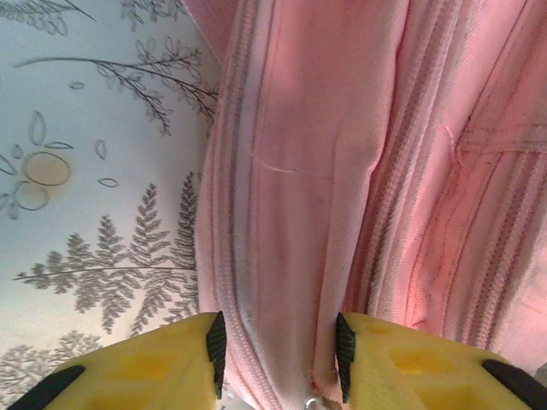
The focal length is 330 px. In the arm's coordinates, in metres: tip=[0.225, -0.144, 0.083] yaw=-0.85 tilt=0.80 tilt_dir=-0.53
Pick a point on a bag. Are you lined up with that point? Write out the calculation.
Bag: pixel (374, 181)
Where the gripper would land if it went straight down: (229, 297)
Offset right in the image ~ 0.023 m
Offset up in the image ~ 0.040 m
Image right, in the arm's axes = (cos(yaw), sin(yaw)) = (cos(-0.85), sin(-0.85)) = (0.660, -0.751)
Image up, in the arm's axes = (-sin(yaw), cos(yaw)) = (0.751, 0.660)
Move = offset right * image right + offset up * image up = 0.023 * (0.660, -0.751) + 0.040 * (0.751, 0.660) = (0.045, 0.009) m
Goal = tip + move = (0.225, -0.144) + (0.045, 0.009) = (0.270, -0.135) m
Length of the move = sqrt(0.045**2 + 0.009**2) = 0.046 m
Lined up (within 0.02 m)? 0.046 >= 0.02, so no
